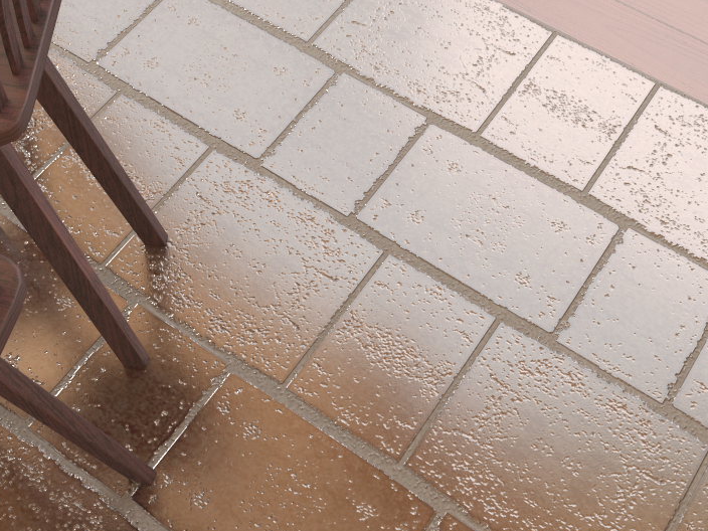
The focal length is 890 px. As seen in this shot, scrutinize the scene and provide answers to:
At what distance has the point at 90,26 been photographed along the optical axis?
2391mm

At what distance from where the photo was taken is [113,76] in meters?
2.31

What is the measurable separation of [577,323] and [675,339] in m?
0.22

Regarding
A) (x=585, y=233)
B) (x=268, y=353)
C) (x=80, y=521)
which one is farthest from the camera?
(x=585, y=233)

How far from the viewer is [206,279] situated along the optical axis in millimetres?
2038

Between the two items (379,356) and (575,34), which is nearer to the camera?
(379,356)

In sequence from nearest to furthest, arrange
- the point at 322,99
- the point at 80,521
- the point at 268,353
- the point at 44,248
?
the point at 44,248 < the point at 80,521 < the point at 268,353 < the point at 322,99

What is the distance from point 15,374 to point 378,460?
2.73ft

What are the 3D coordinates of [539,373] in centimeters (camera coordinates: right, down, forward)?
(40, 24, 195)

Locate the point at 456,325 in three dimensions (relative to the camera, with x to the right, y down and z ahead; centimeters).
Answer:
(23, 13, 200)

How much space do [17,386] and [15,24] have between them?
52cm

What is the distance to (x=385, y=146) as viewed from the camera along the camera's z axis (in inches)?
87.8

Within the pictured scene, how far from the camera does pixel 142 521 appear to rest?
69.7 inches

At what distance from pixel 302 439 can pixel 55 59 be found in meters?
1.22

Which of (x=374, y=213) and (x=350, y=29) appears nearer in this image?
(x=374, y=213)

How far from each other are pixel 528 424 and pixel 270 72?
3.66 feet

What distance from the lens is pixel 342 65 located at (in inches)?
92.5

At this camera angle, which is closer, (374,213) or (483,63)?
(374,213)

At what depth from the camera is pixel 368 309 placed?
2.01 m

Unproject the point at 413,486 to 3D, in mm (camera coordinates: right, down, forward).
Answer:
(123, 454, 1821)

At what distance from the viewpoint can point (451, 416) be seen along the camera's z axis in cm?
190

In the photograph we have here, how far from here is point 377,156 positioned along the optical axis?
7.26 ft

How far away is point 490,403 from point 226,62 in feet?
3.68
